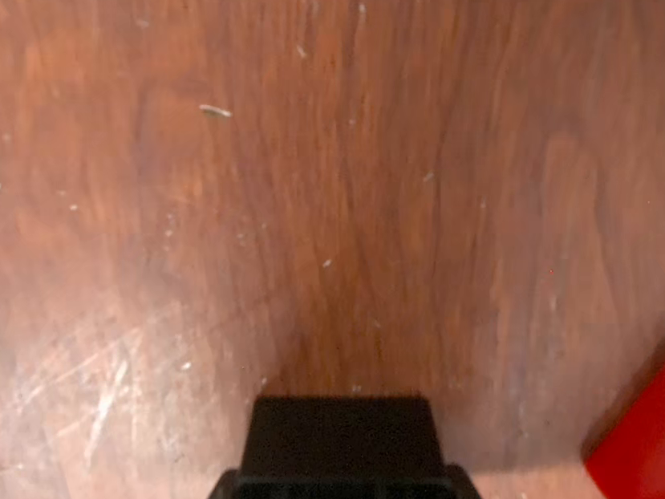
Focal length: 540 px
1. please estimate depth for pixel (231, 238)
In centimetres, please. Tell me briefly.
From the lens, pixel (231, 238) is about 9.2 centimetres away.
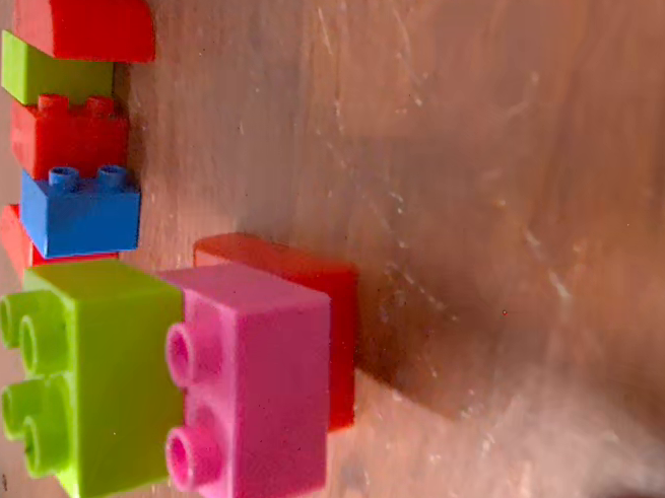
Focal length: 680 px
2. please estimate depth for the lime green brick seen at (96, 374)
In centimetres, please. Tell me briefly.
From the lens, the lime green brick seen at (96, 374) is about 10.6 centimetres away.
